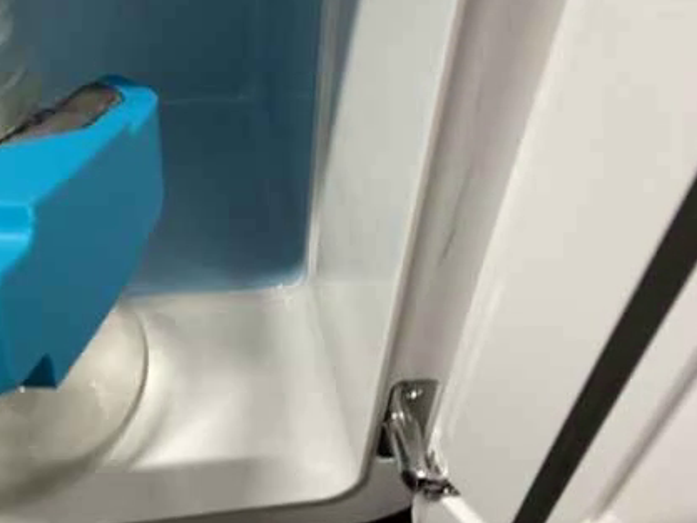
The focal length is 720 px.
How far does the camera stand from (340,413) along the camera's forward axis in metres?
0.224

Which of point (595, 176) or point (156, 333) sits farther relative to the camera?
point (156, 333)

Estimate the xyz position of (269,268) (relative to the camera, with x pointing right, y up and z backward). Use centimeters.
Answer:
(-3.0, -0.3, -27.3)

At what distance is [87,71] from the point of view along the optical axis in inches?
12.79

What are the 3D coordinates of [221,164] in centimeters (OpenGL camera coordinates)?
(-5.6, 4.3, -31.6)

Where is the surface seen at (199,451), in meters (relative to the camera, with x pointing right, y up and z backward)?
(-0.045, -0.057, -0.219)

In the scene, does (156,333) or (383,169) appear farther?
(156,333)

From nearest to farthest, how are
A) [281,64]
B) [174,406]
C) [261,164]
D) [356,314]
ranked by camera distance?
[356,314] < [174,406] < [281,64] < [261,164]

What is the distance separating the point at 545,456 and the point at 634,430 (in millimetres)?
24

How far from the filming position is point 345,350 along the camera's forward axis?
0.215 m

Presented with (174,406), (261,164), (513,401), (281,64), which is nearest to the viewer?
(513,401)

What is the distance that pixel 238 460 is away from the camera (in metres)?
0.218

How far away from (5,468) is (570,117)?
183 millimetres

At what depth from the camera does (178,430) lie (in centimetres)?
22.3

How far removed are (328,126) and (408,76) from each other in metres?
0.070

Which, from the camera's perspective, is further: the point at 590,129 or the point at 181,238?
the point at 181,238

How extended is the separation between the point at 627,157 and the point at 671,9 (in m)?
0.022

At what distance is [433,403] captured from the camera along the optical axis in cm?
17.8

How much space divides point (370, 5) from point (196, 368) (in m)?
0.134

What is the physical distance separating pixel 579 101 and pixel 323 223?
129mm

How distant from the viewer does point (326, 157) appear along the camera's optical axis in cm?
21.7

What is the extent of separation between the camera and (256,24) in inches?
12.71

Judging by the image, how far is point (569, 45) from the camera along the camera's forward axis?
0.111 m
